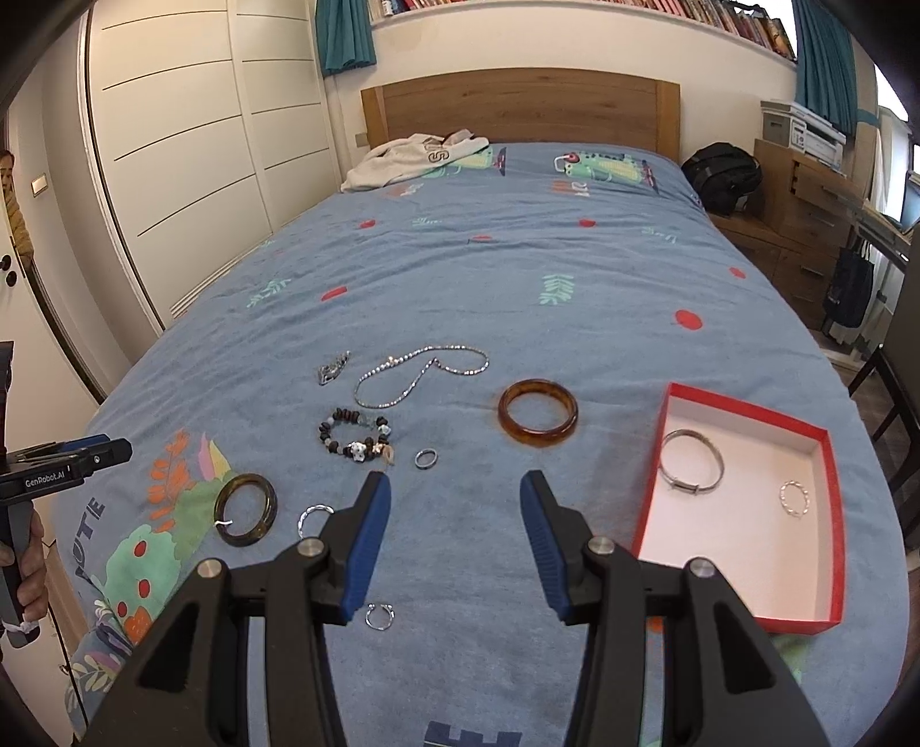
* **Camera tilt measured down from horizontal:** 42°
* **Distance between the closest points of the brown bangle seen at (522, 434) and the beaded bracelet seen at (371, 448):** 100mm
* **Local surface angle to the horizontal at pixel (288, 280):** 0°
